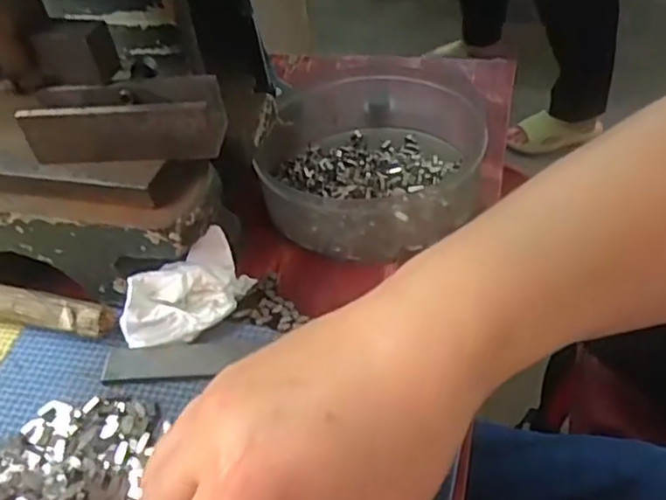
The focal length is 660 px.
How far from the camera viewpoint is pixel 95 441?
0.943 ft

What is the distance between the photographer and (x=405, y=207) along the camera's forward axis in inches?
15.22

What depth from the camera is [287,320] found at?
337 mm

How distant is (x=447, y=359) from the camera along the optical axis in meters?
0.20

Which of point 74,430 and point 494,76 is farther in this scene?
point 494,76

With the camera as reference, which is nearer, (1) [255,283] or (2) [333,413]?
(2) [333,413]

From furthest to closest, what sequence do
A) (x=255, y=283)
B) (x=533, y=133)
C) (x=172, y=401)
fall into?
(x=533, y=133), (x=255, y=283), (x=172, y=401)

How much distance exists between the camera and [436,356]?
204 millimetres

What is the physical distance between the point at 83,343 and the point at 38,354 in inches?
0.95

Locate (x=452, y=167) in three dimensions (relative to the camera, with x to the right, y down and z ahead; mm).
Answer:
(76, -52, 418)

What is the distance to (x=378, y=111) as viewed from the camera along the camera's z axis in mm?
474

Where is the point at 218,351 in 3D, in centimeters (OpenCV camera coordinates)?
(-5.7, 5.1, 32.9)

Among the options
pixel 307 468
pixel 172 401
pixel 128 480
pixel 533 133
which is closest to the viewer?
pixel 307 468

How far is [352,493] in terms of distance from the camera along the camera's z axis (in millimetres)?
188

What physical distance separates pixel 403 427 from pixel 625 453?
277 mm

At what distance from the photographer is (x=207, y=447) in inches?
7.64

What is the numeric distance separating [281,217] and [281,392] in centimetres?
20.0

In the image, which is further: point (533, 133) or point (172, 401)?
point (533, 133)

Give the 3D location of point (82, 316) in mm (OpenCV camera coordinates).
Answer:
(-125, 33, 328)

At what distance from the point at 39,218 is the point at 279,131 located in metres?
0.18

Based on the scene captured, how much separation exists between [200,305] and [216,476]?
161 mm

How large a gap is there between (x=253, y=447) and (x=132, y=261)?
0.550 feet

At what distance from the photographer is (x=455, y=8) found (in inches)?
94.12
